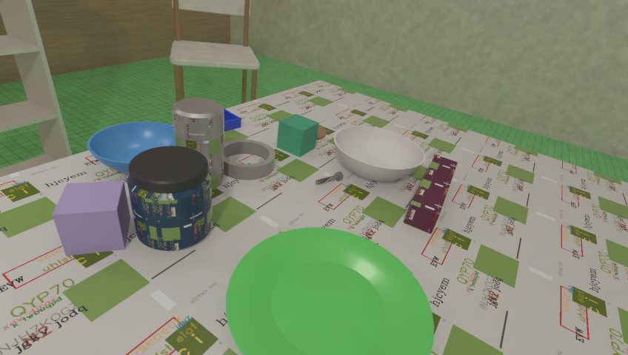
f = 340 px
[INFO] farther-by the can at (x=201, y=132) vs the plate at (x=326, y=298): 78 millimeters
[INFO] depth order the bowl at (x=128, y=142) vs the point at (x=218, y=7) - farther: the point at (x=218, y=7)
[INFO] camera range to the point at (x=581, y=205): 623 millimeters
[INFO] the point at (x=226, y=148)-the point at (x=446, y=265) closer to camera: the point at (x=446, y=265)
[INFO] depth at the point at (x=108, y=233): 369 millimeters
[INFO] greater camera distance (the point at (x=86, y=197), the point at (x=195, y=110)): the point at (x=195, y=110)
